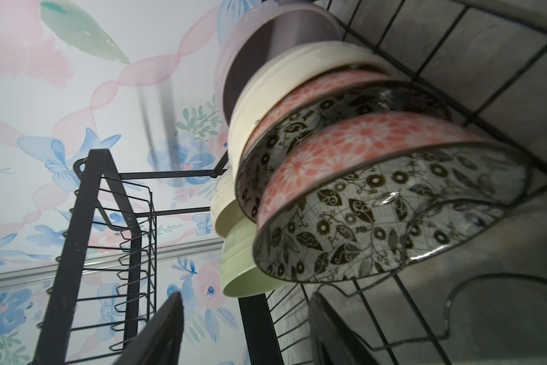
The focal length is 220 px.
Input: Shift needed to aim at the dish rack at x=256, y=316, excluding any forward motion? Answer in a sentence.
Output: Shift 1.2cm to the right and 26.1cm down.
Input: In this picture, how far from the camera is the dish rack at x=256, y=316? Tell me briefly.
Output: 36.1cm from the camera.
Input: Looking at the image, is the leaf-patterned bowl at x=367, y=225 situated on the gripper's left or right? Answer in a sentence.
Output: That's right.
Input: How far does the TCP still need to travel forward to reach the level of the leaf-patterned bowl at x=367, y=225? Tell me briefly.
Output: About 7.5cm.
